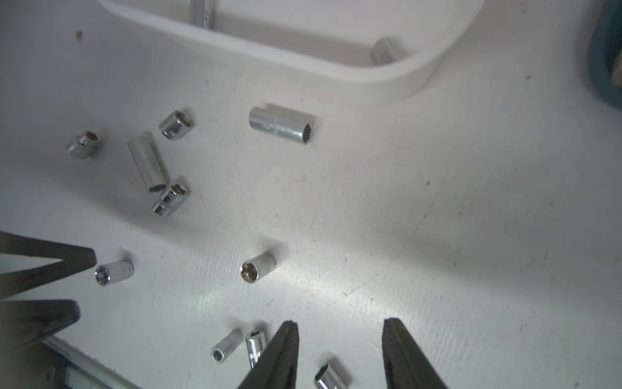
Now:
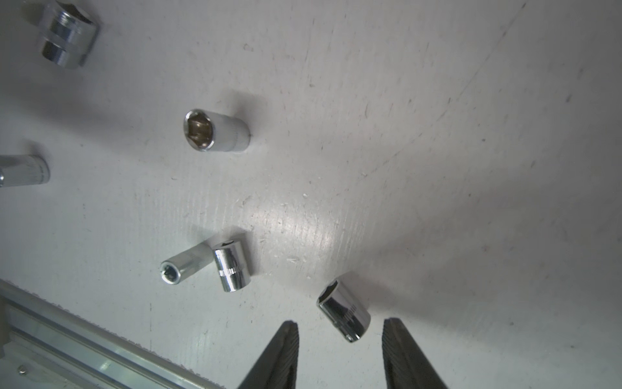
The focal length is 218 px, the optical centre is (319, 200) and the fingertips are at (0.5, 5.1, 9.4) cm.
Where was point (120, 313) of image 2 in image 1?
[163, 379]
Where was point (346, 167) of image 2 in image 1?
[334, 288]
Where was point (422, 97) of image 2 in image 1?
[377, 254]
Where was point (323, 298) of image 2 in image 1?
[319, 377]
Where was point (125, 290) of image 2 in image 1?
[172, 361]
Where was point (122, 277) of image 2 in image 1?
[172, 351]
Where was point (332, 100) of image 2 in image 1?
[326, 249]
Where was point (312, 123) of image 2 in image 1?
[314, 260]
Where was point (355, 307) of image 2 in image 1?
[339, 383]
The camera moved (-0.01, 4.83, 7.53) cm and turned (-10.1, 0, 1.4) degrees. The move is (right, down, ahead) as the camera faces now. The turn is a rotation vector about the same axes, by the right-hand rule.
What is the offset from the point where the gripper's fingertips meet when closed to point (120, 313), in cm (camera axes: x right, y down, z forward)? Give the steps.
Same point in image 1: (163, 379)
Lens distortion: small
With the camera's turn undone = (163, 379) rotated by (10.1, 0, -1.4) degrees = (184, 325)
Shift in x = 184 - 120 = 64 px
Pixels from centre = 184 - 319 = -135 px
Depth = (focal length * move right - pixels from centre * move ahead) / shift = (218 * (-0.01) - (-135) * 7.53) / 64 = (-2.18 - (-1016.55)) / 64 = 1014.37 / 64 = 15.8 cm
Right of the camera ≈ -14.6 cm
Down from the camera ≈ 7.7 cm
From the fingertips = (right, down, depth) - fingertips = (-14.6, 7.7, 15.8) - (0.5, 5.1, 9.4) = (-15.1, 2.6, 6.4) cm
If I closed now, would that point be between the fingertips? no
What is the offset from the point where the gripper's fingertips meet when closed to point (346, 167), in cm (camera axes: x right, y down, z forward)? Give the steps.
Same point in image 1: (334, 288)
Lens distortion: small, but non-square pixels can throw off triangulation
Depth by eye ≈ 10.4 cm
Right of the camera = (x - centre x) * depth / focal length = (346 - 319) * 10.4 / 218 = 1.3 cm
Down from the camera = (y - centre y) * depth / focal length = (167 - 200) * 10.4 / 218 = -1.6 cm
From the fingertips = (right, down, depth) - fingertips = (1.3, -1.6, 10.4) - (0.5, 5.1, 9.4) = (0.8, -6.7, 1.0) cm
If I closed now, would that point be between the fingertips? no
